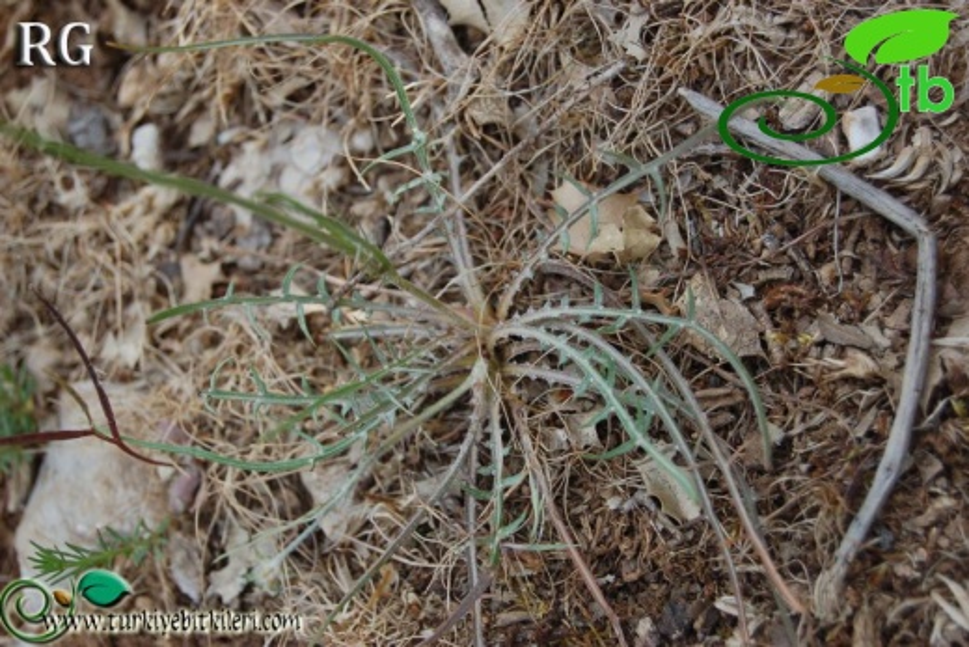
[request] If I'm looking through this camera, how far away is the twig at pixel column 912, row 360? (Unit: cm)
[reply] 38.2cm.
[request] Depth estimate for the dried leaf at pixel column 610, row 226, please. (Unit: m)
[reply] 0.423m.
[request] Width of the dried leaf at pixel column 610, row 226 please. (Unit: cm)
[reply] 2.1cm.
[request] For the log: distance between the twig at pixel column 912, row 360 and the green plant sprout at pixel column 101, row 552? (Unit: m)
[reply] 0.260m.
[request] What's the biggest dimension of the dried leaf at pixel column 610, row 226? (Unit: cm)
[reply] 3.5cm.
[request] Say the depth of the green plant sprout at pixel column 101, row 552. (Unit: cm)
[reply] 45.8cm.
